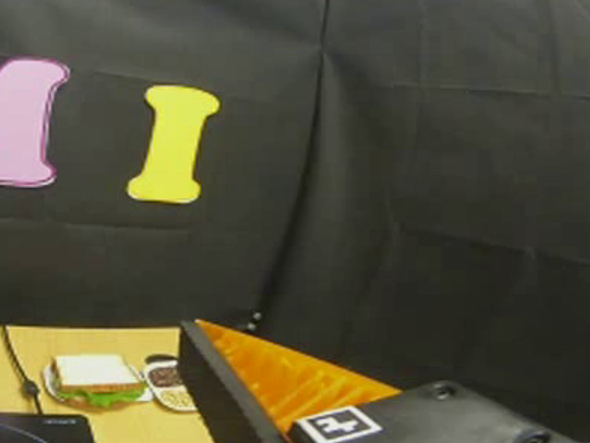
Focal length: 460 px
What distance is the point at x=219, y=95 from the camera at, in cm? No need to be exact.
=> Estimated at 90cm.
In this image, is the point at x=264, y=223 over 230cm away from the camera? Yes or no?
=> no
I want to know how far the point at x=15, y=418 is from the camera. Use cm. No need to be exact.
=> The point at x=15, y=418 sits about 43cm away.
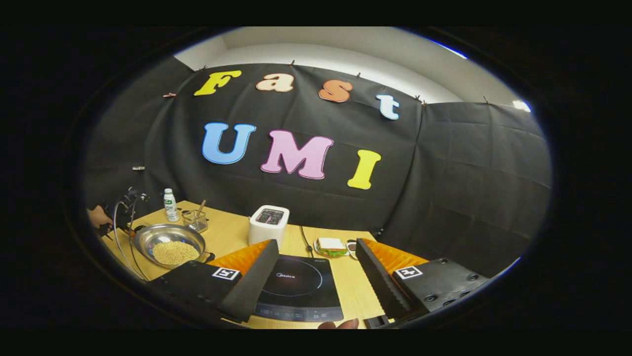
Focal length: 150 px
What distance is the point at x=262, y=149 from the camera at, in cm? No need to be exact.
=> Estimated at 76cm.
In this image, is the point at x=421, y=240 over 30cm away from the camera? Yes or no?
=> yes
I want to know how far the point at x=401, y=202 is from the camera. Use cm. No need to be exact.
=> The point at x=401, y=202 sits about 91cm away.
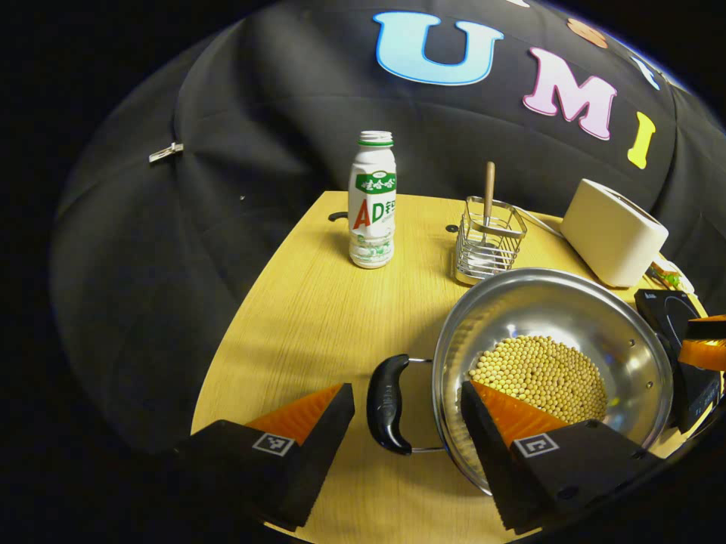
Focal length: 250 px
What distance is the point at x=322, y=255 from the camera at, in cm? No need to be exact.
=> Estimated at 35cm.
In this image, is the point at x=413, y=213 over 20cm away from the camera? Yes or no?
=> yes
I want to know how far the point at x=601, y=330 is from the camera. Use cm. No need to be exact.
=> The point at x=601, y=330 sits about 17cm away.
